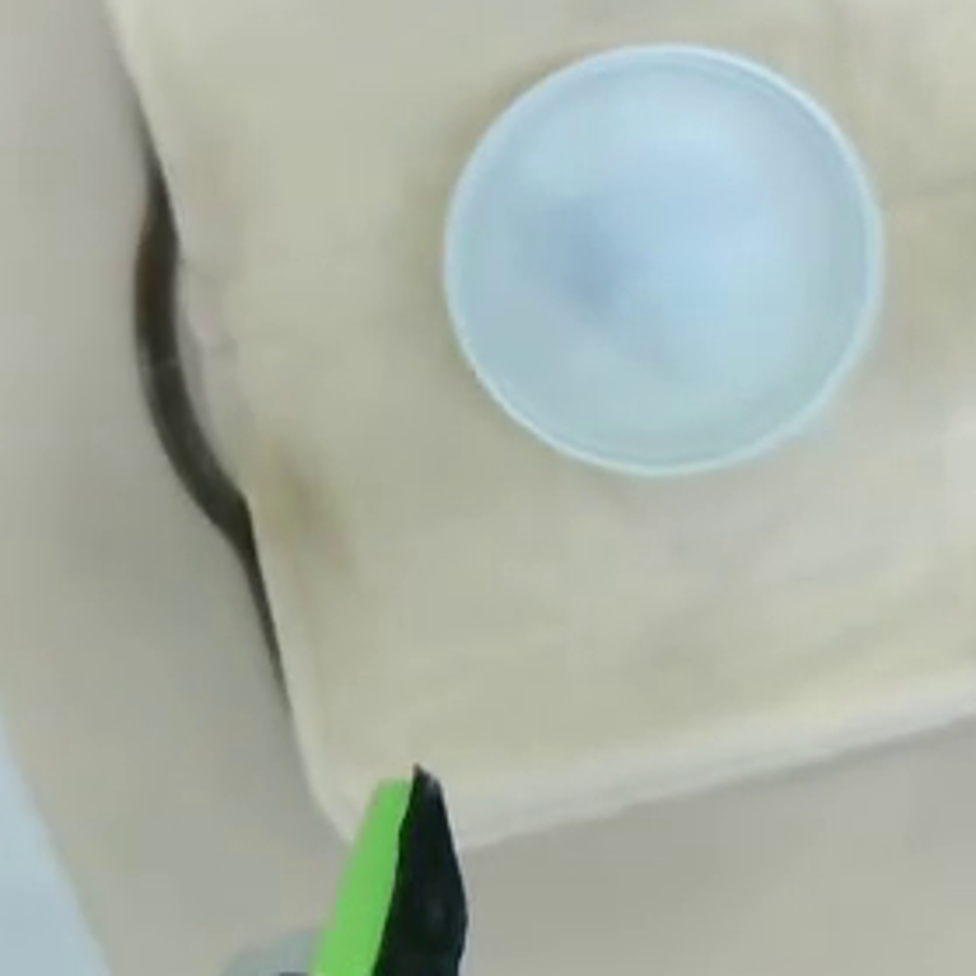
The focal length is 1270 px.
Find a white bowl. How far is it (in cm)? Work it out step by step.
Location: (662, 260)
Endpoints: (446, 260), (879, 260)
Size in the image = 879 - 446 = 433 px
Actual size ≈ 12.8 cm
Distance from the camera = focal length × actual size / size in the image = 1270 × 12.8 / 433 = 37.5 cm
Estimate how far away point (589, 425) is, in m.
0.38
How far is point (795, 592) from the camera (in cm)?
41.0
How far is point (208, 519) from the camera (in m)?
0.39
